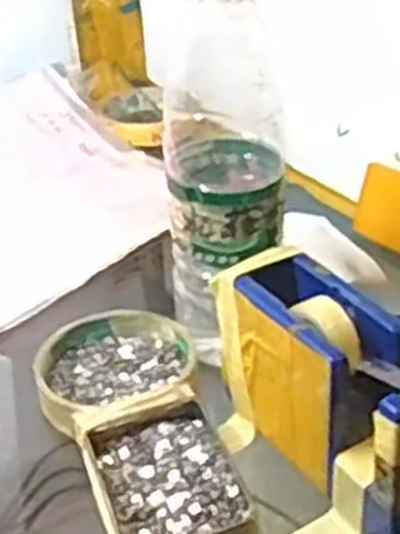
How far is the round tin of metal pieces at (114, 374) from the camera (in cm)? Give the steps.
Opposite edges: (38, 400), (182, 326)
Actual size ≈ 8.6 cm
Size in pixels = √((182 − 38)² + (400 − 326)²) = 162 px
Focal length ≈ 920 px
Distance = focal length × actual size / size in pixels = 920 × 8.6 / 162 = 48.8 cm
